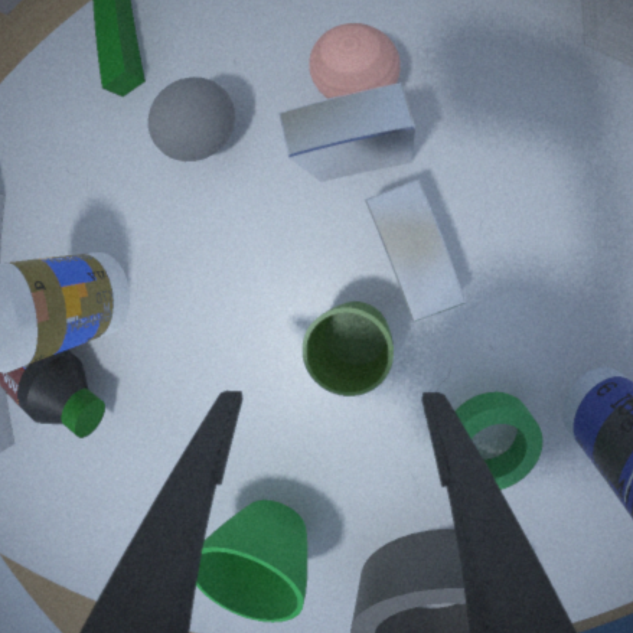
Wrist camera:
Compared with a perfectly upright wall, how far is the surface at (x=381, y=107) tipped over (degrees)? 90 deg
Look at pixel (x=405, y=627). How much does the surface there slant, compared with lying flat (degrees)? 90 deg
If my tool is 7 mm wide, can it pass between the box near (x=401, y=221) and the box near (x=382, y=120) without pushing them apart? Yes
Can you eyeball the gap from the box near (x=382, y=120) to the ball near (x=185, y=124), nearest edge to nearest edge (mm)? 37 mm
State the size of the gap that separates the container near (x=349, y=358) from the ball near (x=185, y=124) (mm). 92 mm
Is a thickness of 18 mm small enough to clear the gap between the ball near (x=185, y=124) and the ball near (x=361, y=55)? Yes
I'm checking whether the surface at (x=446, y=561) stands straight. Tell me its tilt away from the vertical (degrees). 0 deg
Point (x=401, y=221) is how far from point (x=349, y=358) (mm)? 73 mm
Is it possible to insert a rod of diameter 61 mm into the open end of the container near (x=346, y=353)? No
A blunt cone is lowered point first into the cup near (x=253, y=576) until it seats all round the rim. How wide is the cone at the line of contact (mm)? 62 mm
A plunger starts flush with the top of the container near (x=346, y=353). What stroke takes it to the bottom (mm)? 30 mm
